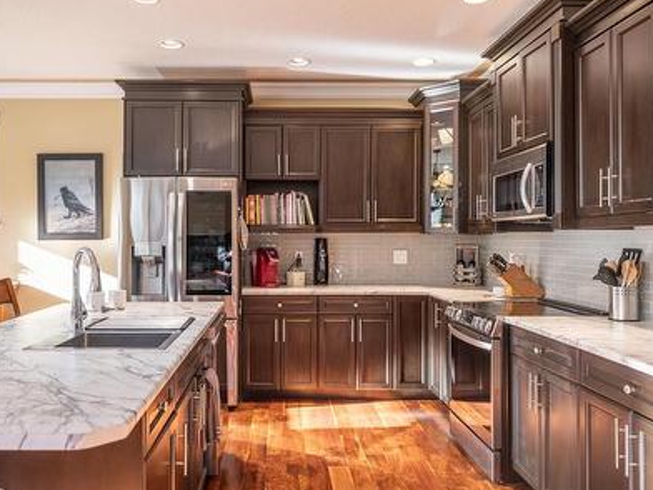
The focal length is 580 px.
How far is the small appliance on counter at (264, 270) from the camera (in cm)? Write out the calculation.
Edges: (266, 246), (266, 287)
True span ≈ 34.5 cm
Span in the image = 287 - 246 = 41 px
Depth = focal length · true span / span in the image = 580 · 34.5 / 41 = 488.0 cm
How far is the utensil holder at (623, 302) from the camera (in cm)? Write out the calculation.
Edges: (625, 286), (625, 322)
True span ≈ 17.0 cm
Span in the image = 322 - 286 = 36 px
Depth = focal length · true span / span in the image = 580 · 17.0 / 36 = 273.9 cm
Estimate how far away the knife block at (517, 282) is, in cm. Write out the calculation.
Edges: (498, 275), (543, 295)
True span ≈ 33.6 cm
Span in the image = √((543 - 498)² + (295 - 275)²) = 49 px
Depth = focal length · true span / span in the image = 580 · 33.6 / 49 = 397.7 cm
